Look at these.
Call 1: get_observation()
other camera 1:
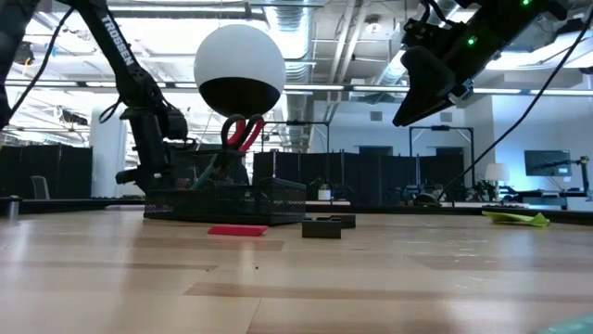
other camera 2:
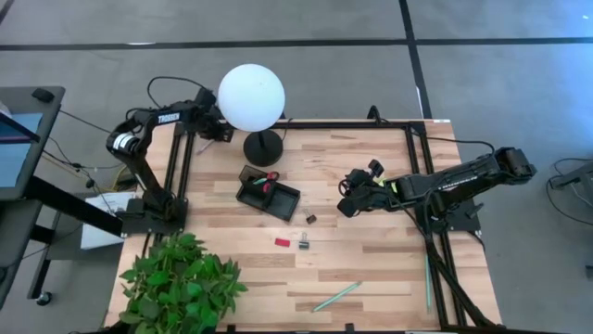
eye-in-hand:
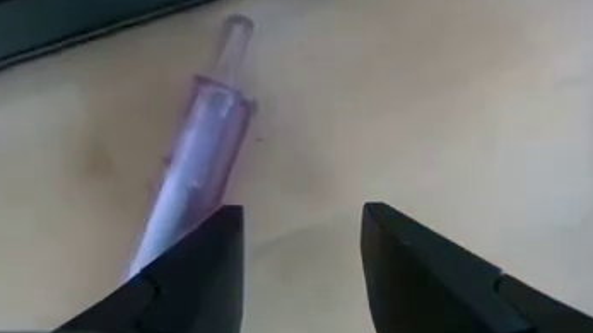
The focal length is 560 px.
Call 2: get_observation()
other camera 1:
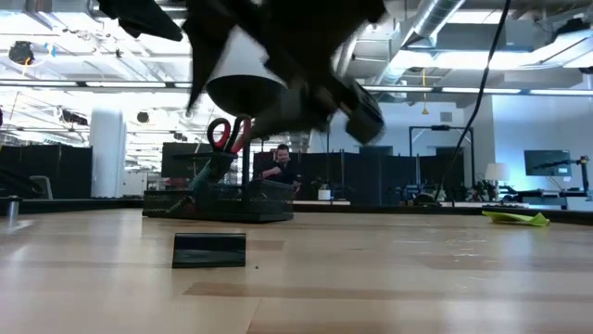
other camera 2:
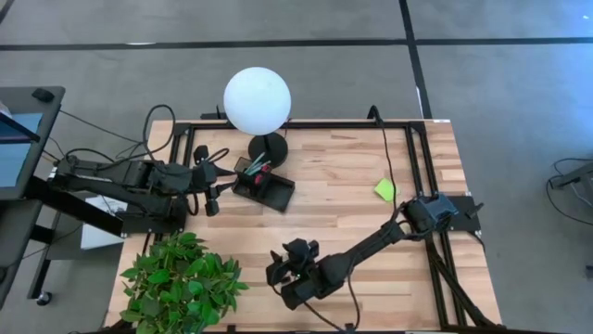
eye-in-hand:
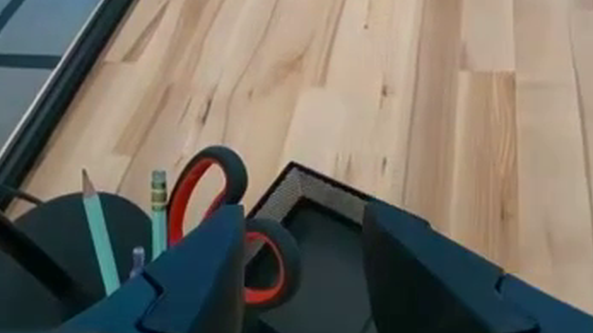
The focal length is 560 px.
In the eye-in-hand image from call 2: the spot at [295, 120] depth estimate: 469 mm
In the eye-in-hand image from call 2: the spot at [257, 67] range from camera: 514 mm
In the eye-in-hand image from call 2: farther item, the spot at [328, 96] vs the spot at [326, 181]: The spot at [328, 96]
